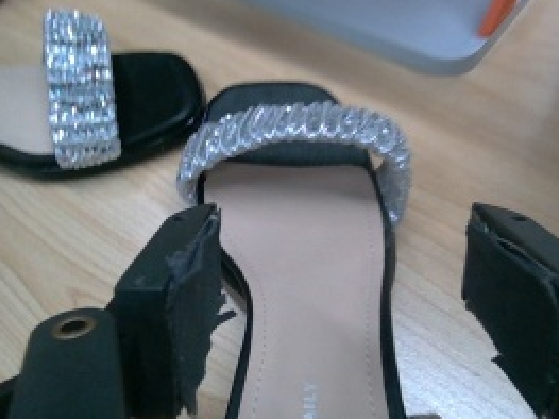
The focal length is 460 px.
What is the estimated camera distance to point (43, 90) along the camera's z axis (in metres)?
0.266

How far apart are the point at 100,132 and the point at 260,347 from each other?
138 mm

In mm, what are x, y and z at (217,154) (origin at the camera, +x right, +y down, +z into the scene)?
(-25, -23, 191)

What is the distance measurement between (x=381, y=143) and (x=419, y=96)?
0.095 metres

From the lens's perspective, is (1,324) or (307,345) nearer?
(307,345)

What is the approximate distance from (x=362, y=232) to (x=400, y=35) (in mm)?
146

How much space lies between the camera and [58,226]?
0.229 m

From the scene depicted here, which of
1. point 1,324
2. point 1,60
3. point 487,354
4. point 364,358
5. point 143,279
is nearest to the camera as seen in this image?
point 143,279

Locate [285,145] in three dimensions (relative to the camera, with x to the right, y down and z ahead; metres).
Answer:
(0.003, -0.030, 0.219)

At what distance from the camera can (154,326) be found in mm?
70

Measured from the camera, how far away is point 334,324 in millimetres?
154

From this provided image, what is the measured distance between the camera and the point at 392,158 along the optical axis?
0.574ft

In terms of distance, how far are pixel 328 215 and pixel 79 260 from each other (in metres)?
0.116

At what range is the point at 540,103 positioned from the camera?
0.240 m

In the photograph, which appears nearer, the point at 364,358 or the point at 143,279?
the point at 143,279

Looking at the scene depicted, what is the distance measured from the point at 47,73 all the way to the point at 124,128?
0.043m

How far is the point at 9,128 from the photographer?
0.807ft

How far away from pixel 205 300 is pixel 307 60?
226 millimetres

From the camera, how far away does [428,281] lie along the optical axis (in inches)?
7.51

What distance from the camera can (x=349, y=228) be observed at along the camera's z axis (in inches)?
7.42

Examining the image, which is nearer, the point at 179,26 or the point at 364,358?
the point at 364,358

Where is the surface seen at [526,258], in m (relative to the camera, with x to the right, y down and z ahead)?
(0.043, 0.008, 0.078)

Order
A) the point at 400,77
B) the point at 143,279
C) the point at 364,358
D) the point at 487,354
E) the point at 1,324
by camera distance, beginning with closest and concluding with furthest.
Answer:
the point at 143,279 < the point at 364,358 < the point at 487,354 < the point at 1,324 < the point at 400,77
